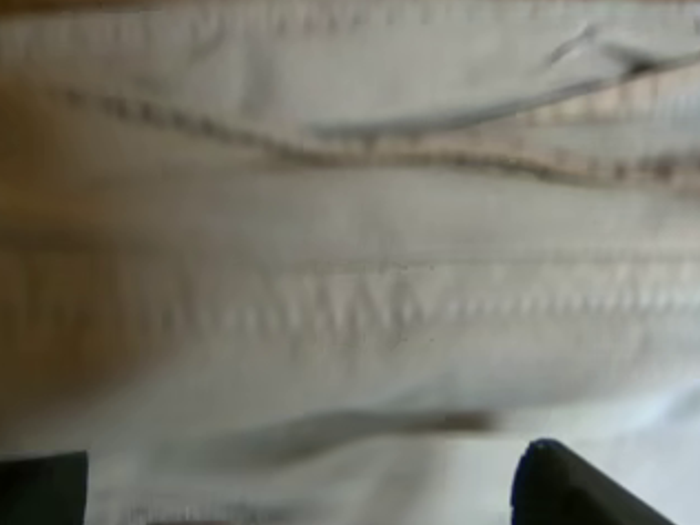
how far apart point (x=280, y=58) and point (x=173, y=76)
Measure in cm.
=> Between point (x=280, y=58) and point (x=173, y=76), the distance is 2.1 cm.
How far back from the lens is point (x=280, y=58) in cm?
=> The z-distance from the camera to point (x=280, y=58) is 13.6 cm.
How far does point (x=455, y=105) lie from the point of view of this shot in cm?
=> Along the camera's viewing axis, point (x=455, y=105) is 14.5 cm out.
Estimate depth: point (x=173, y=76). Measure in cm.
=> Seen from the camera, point (x=173, y=76) lies at a depth of 13.1 cm.
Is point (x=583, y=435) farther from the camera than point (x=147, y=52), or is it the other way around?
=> Comparing point (x=147, y=52) and point (x=583, y=435), the more distant object is point (x=583, y=435).
